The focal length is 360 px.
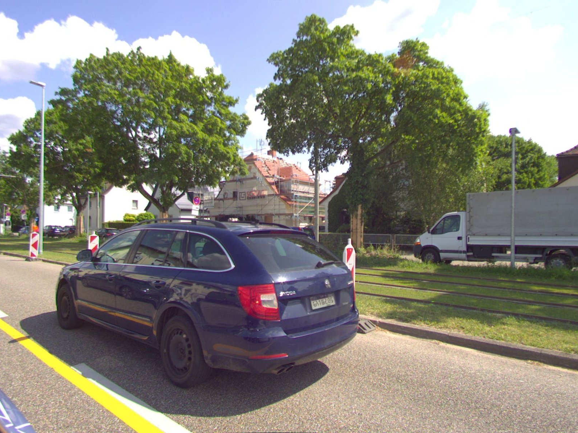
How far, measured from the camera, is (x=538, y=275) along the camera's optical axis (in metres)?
10.8

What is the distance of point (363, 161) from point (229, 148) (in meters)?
15.5

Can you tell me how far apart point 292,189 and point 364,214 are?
22.3m

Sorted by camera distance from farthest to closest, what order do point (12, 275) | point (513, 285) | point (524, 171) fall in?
1. point (524, 171)
2. point (12, 275)
3. point (513, 285)

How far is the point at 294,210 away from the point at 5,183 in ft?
135

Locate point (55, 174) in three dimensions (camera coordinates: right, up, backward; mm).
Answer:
(-25487, 4503, -38691)

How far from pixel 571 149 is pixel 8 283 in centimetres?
3106

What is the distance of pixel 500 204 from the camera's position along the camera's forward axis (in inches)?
515

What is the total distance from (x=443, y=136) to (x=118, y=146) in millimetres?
20552

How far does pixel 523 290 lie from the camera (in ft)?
28.8

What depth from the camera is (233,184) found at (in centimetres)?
4273

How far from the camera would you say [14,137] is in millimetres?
35695

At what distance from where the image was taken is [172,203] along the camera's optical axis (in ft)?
87.5

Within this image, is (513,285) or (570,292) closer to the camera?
(570,292)

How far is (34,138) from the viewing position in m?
34.5

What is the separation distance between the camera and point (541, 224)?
1227cm

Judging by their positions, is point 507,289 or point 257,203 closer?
point 507,289

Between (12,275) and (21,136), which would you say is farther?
(21,136)

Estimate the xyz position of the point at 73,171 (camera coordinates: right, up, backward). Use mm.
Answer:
(-22282, 4531, -36639)

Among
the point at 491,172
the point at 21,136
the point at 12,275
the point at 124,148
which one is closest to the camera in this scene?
the point at 12,275

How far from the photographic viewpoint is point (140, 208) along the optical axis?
6453cm

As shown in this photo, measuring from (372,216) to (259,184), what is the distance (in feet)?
56.8

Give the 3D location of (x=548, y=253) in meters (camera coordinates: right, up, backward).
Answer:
(8.52, -1.18, -12.09)
